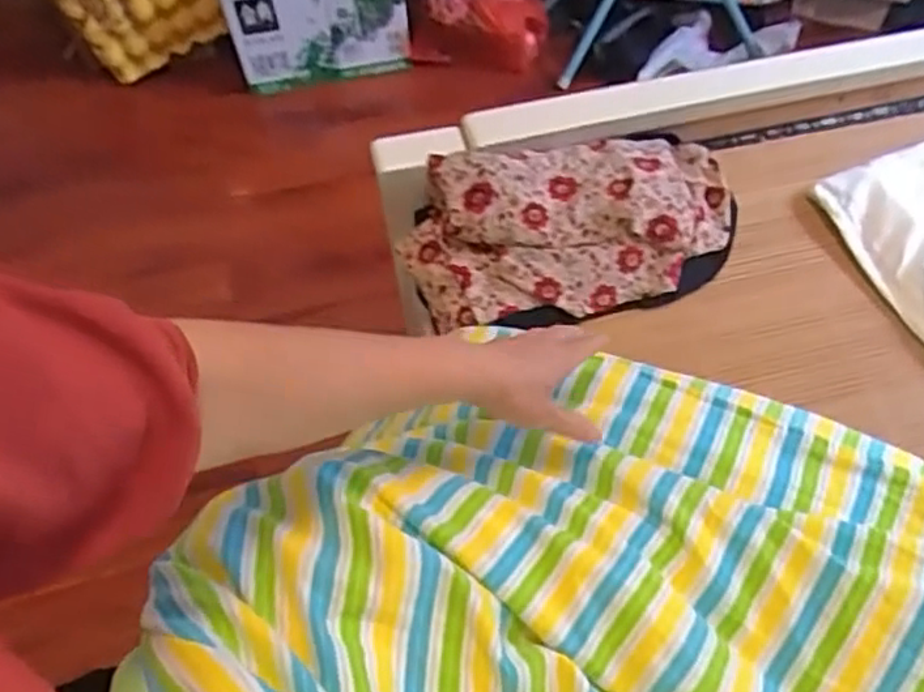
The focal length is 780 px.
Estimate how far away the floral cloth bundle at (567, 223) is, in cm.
79.3
